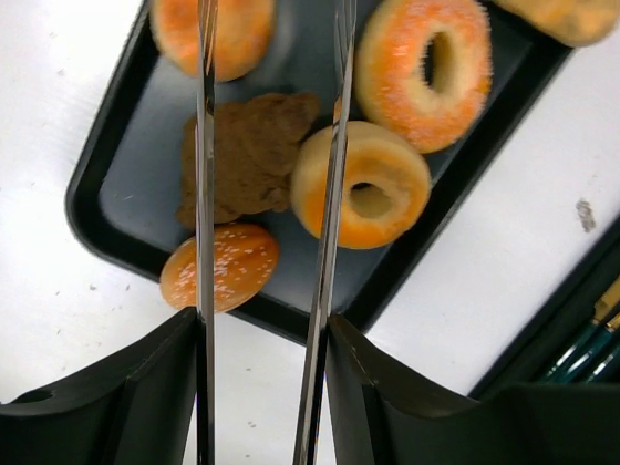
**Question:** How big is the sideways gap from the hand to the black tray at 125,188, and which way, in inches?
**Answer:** Just about 4.0 inches to the left.

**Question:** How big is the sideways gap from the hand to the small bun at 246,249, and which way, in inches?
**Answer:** Just about 0.6 inches to the left.

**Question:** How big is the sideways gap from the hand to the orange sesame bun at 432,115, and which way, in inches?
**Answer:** Just about 3.9 inches to the right.

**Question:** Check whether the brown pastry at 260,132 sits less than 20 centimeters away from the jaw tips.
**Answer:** Yes

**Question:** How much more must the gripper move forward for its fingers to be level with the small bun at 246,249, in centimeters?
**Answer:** 10.9 centimeters or so.

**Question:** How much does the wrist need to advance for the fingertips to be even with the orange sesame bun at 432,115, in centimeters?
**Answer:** 16.2 centimeters or so.

